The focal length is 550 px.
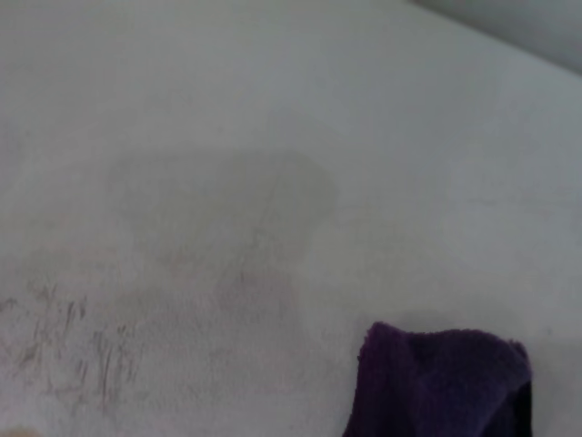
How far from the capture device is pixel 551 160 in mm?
338

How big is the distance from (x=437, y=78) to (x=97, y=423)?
278 millimetres

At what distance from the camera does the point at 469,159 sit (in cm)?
33.2

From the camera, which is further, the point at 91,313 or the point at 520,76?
the point at 520,76

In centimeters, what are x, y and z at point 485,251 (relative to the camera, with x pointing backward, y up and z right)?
(-30.5, -1.8, 10.4)

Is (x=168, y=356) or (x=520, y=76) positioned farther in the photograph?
(x=520, y=76)

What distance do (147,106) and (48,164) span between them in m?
0.064

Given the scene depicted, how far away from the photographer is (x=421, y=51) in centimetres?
36.7

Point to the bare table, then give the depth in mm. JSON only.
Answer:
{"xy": [274, 109], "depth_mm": 331}

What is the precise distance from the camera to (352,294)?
0.920ft

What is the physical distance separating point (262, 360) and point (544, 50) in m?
0.287

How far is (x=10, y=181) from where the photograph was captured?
298 millimetres

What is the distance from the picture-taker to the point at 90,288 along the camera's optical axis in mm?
267

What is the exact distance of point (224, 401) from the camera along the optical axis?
9.83 inches

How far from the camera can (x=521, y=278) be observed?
301mm

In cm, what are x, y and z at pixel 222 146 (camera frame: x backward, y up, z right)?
(-31.6, 4.2, -4.3)

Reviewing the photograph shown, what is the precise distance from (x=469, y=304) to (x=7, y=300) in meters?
0.228
